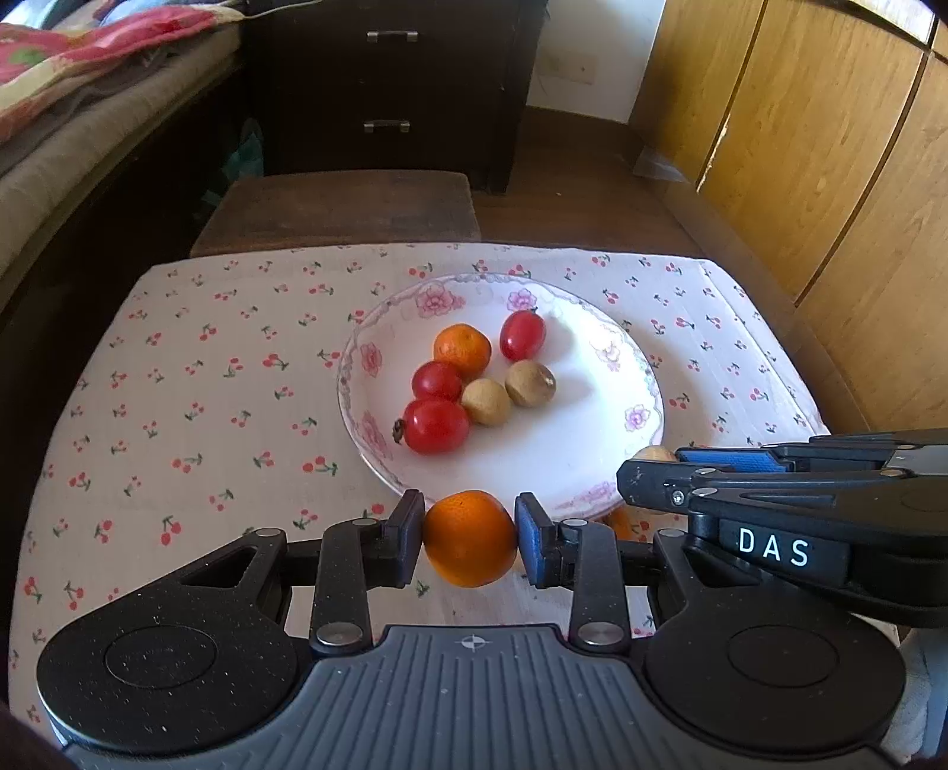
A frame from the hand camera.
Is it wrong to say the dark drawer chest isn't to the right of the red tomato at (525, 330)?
no
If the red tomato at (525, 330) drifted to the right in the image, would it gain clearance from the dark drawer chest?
yes
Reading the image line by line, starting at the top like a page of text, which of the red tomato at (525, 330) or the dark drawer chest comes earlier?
the dark drawer chest
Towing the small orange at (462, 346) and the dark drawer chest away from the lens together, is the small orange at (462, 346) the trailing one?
yes
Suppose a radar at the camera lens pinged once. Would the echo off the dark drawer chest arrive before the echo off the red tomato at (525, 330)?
no
